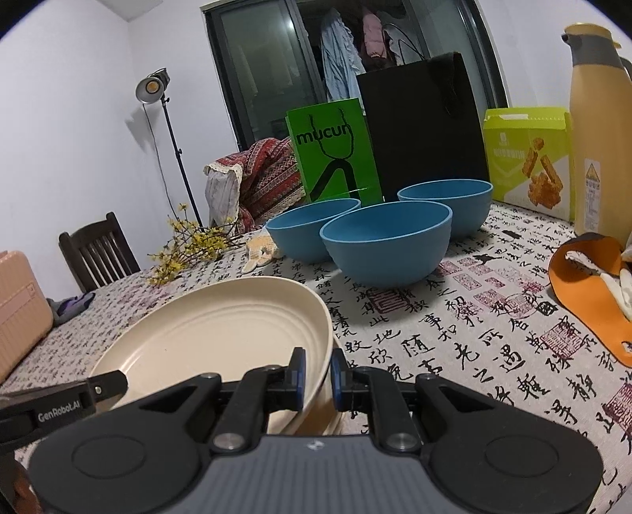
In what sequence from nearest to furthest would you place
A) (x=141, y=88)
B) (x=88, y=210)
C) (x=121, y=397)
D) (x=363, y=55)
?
(x=121, y=397) → (x=88, y=210) → (x=141, y=88) → (x=363, y=55)

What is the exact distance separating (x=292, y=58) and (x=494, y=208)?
208.9 centimetres

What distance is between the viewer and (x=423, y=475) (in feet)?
0.143

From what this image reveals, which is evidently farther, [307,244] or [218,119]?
[218,119]

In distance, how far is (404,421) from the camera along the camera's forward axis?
0.062 meters

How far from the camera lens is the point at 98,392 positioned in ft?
0.482

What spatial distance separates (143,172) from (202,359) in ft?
6.307

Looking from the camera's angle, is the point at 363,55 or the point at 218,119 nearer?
the point at 218,119

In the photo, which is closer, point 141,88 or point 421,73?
point 421,73

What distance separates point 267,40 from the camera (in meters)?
1.657

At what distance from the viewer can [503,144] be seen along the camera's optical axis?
44.9 centimetres

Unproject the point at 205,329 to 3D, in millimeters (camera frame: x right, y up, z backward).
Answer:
(-93, -38, -232)

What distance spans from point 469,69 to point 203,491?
3048 mm

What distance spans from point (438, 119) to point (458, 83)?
0.331ft

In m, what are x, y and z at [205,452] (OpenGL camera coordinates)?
(-0.023, -0.034, -0.050)

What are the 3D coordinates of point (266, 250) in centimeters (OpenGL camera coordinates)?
(-9.4, 6.5, -54.4)

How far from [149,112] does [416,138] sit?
1.830m

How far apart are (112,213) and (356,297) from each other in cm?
136.8

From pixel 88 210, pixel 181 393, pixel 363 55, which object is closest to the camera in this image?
pixel 181 393

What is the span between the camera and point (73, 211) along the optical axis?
2.937ft

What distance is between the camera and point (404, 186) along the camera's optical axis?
2.135 feet

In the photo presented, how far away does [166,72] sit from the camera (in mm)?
1410

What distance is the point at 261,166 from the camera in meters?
1.177
